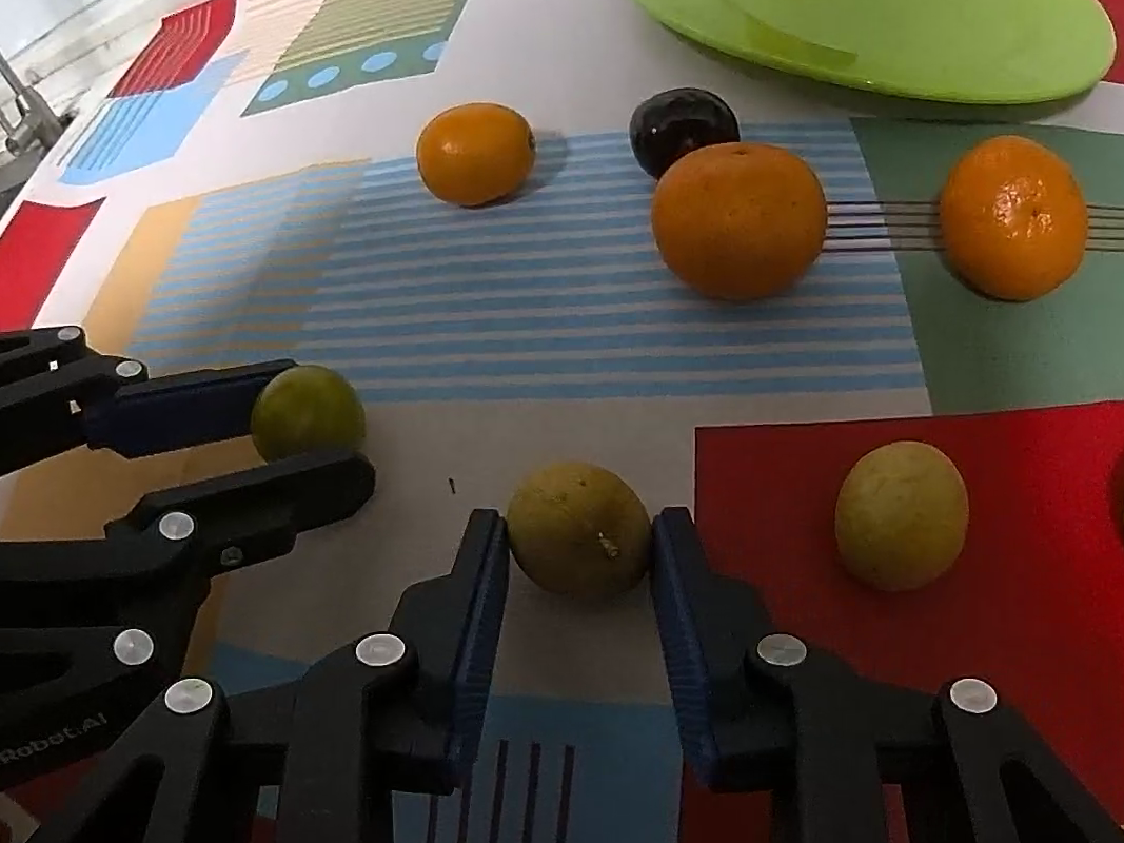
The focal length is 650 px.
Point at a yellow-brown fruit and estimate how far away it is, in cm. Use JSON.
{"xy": [580, 527], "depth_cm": 11.1}
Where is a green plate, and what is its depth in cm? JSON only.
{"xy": [939, 51], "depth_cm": 20.0}
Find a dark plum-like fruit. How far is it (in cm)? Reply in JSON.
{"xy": [683, 133], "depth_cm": 16.8}
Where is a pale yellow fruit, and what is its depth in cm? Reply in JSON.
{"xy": [902, 514], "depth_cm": 10.1}
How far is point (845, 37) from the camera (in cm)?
21.3
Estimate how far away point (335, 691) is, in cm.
6.8
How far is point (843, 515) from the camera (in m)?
0.109
